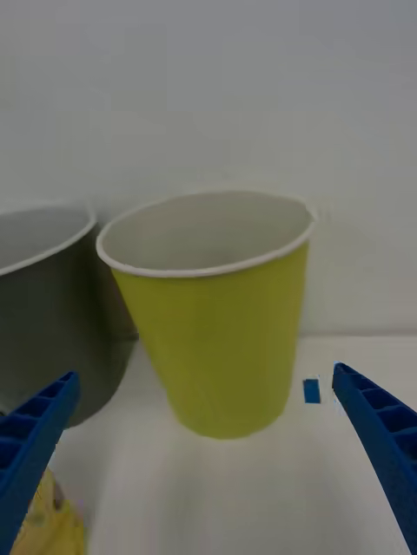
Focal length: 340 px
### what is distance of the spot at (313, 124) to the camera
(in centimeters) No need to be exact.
Looks like 36cm.

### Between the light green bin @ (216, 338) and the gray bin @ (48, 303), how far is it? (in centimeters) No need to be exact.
Around 17cm.

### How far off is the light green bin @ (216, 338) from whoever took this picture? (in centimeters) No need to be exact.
Estimated at 29cm.

